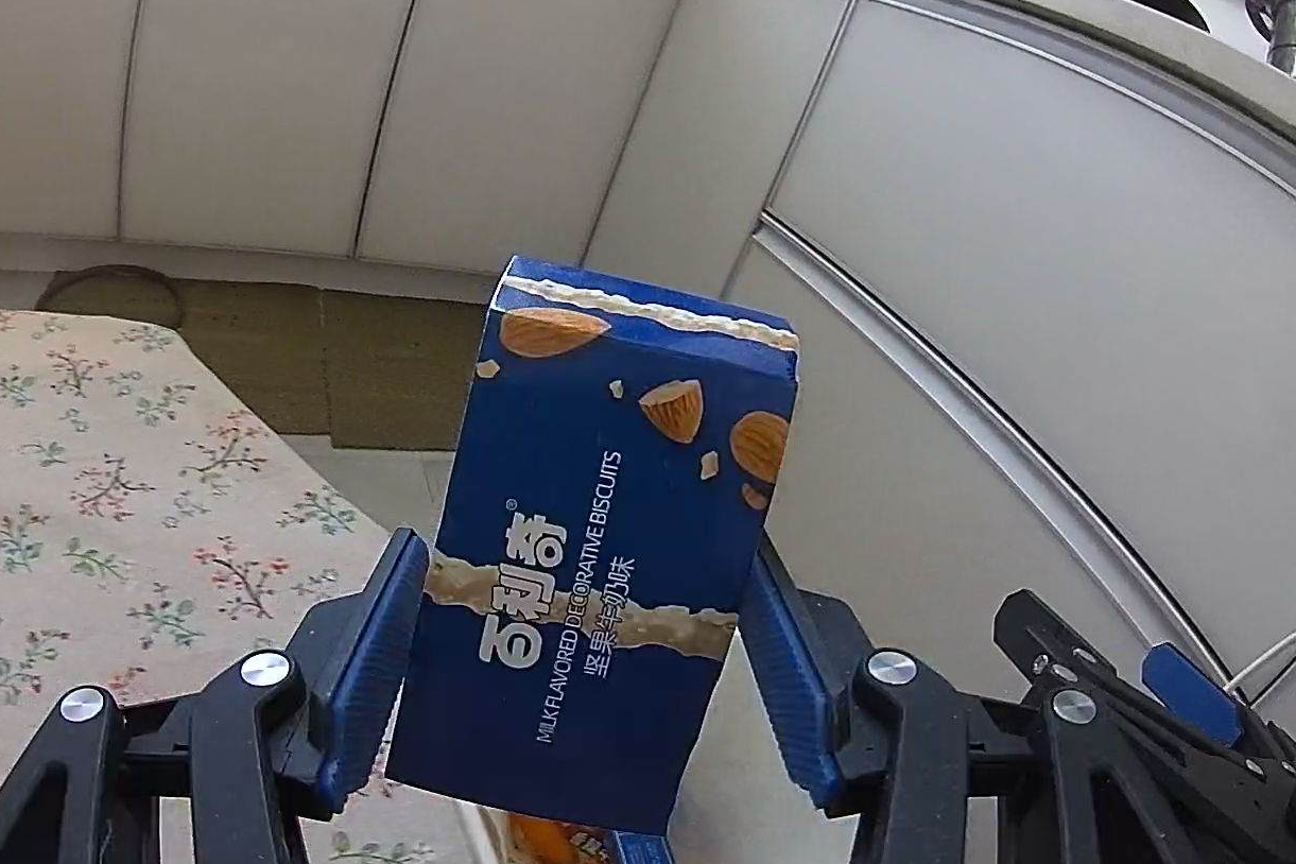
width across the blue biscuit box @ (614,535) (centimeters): 5.3
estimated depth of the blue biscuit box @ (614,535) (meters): 0.107
